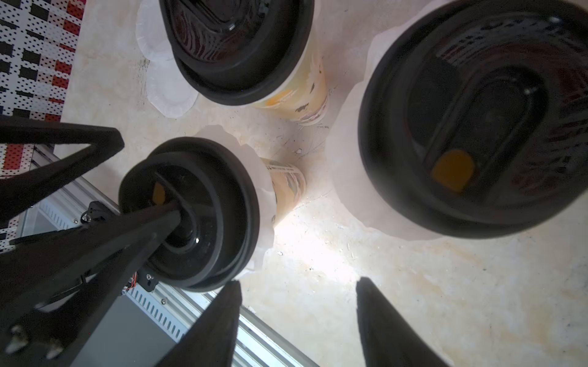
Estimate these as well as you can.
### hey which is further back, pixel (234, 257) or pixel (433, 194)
pixel (234, 257)

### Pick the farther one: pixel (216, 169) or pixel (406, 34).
pixel (216, 169)

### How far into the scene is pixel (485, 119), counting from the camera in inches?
3.0

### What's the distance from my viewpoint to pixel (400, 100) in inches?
3.0

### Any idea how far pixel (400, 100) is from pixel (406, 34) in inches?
1.3

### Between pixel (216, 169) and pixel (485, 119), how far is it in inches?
4.7

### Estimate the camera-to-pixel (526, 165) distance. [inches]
2.8

